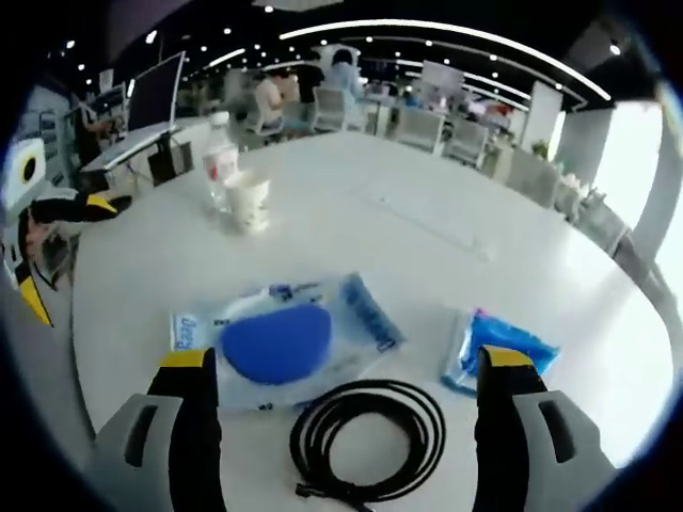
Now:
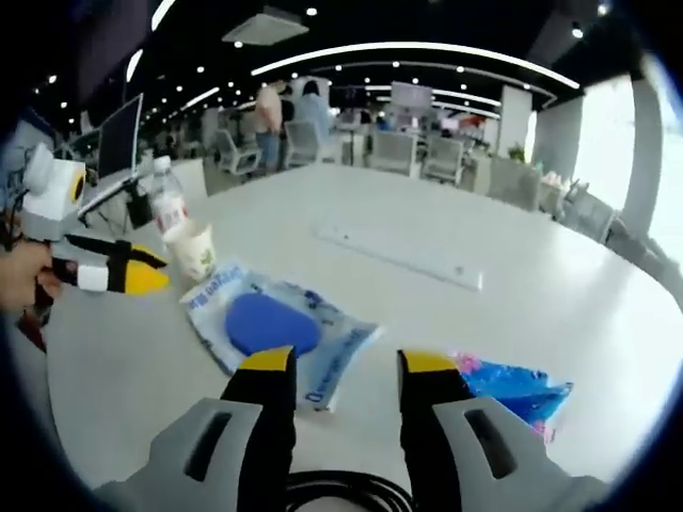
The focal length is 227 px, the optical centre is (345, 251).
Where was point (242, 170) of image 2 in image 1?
[268, 131]
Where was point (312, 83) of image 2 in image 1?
[344, 53]
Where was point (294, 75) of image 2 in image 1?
[323, 42]
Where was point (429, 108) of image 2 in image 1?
[458, 89]
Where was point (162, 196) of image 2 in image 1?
[218, 148]
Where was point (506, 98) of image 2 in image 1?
[536, 93]
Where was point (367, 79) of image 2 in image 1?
[398, 53]
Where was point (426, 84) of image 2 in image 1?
[457, 67]
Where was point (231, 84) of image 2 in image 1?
[257, 47]
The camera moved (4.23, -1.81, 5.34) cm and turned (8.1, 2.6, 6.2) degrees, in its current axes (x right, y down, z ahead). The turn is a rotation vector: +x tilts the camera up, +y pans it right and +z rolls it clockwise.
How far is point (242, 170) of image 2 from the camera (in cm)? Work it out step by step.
Same point in image 1: (268, 131)
Lens distortion: too large to triangulate
Estimated depth: about 236.3 cm
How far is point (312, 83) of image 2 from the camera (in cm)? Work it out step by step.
Same point in image 1: (344, 53)
Lens distortion: too large to triangulate
Estimated depth: about 234.2 cm
